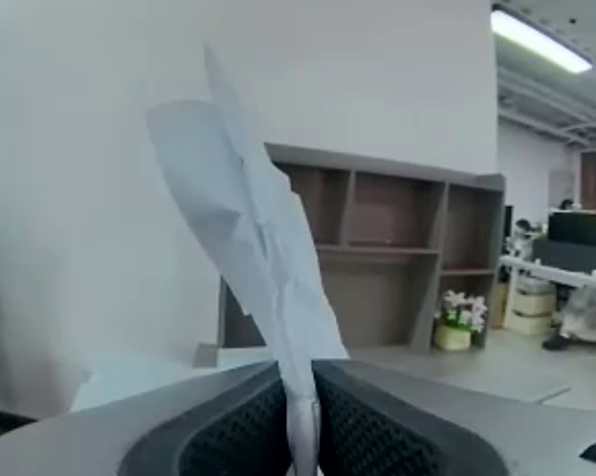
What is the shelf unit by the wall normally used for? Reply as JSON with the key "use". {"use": "storing or displaying items such as books and small objects"}
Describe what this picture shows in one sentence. A gripper with dark textured fingers pinches a thin white sheet in front of a white wall and a grey-brown shelf unit, with flowers in a pot and an office area to the right.
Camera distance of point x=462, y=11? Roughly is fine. 38 in.
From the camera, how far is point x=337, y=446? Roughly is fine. 4 in.
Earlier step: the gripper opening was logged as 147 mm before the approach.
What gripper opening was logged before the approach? 147 mm
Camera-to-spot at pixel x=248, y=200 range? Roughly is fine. 4 in.
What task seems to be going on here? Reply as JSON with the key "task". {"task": "picking up a thin white sheet of tissue or cloth with a gripper"}
